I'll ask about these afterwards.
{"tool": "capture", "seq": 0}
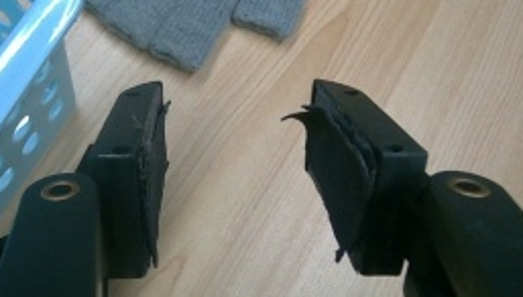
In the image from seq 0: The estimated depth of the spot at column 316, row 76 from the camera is 21 cm.
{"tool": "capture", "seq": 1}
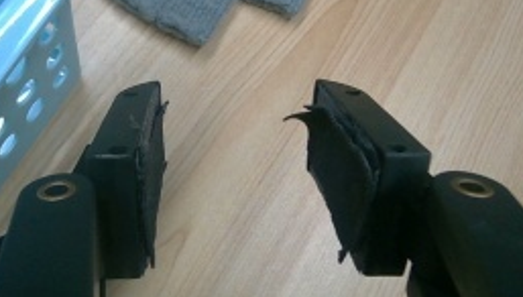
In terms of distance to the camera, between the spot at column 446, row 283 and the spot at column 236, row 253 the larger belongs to the spot at column 236, row 253.
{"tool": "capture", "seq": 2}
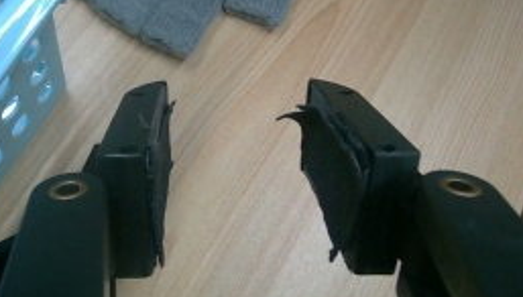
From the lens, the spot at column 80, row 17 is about 19 cm away.
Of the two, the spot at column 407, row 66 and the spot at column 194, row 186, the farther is the spot at column 407, row 66.
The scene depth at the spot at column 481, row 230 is 7 cm.
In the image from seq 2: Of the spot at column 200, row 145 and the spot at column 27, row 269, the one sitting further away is the spot at column 200, row 145.
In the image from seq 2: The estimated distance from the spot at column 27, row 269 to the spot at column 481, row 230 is 6 cm.
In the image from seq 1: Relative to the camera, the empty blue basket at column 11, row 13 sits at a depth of 9 cm.
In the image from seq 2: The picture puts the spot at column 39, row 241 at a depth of 6 cm.
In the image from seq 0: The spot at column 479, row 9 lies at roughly 25 cm from the camera.
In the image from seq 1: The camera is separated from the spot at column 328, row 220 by 18 cm.
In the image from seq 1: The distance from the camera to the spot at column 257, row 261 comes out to 17 cm.
